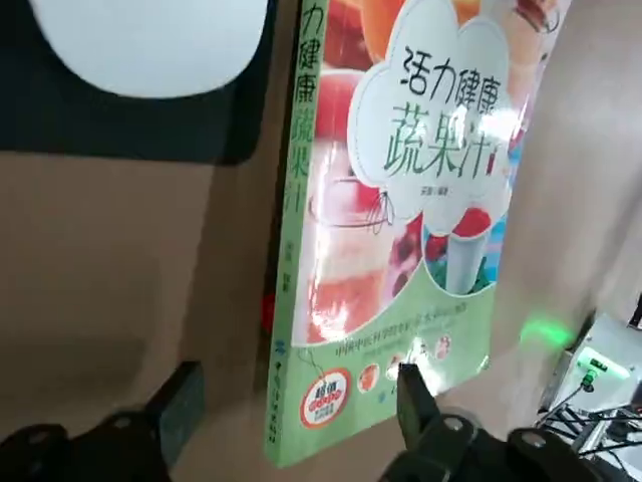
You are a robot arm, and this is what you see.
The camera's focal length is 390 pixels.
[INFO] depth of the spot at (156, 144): 4.7 inches.
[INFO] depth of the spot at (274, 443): 6.7 inches.
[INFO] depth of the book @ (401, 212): 7.2 inches.
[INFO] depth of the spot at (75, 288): 4.7 inches.
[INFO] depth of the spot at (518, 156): 9.5 inches.
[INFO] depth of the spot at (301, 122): 5.5 inches.
